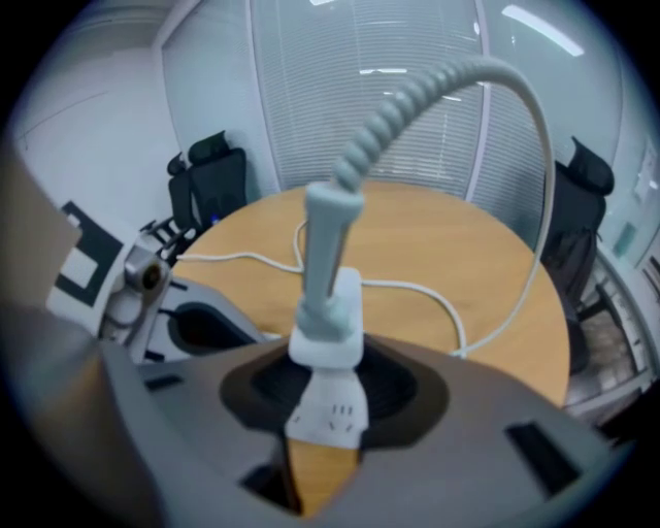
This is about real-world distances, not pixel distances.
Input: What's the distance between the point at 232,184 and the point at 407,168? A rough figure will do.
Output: Measured in 3D, the distance from the point at 232,184 to the point at 407,168 is 103 centimetres.
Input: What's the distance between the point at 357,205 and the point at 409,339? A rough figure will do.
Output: Measured in 3D, the distance from the point at 357,205 to the point at 409,339 is 17 centimetres.
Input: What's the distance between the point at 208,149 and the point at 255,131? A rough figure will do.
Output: Measured in 3D, the distance from the point at 208,149 to the point at 255,131 is 35 centimetres.
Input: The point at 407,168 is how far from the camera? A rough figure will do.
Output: The camera is separated from the point at 407,168 by 63 centimetres.
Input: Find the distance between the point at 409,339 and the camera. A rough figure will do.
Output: The point at 409,339 appears at a camera distance of 16 centimetres.
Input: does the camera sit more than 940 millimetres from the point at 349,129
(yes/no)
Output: No.
